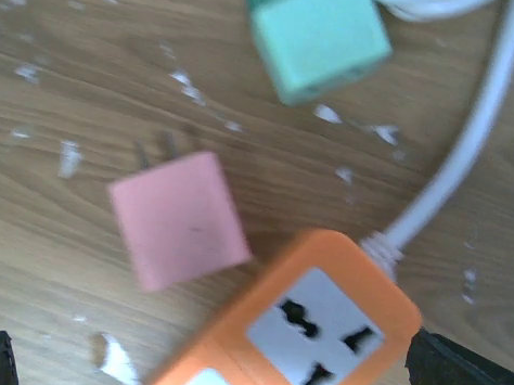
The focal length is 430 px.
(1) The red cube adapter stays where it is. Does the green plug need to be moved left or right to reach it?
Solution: left
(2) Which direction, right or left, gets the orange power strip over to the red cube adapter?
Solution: left
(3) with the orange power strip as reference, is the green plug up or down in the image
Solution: up
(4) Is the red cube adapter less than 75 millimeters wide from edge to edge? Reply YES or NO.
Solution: YES
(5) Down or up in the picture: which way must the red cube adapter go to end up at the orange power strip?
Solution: down
